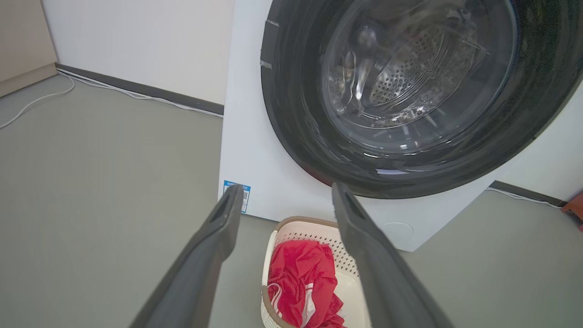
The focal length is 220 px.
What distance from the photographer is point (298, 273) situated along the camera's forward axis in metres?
0.43

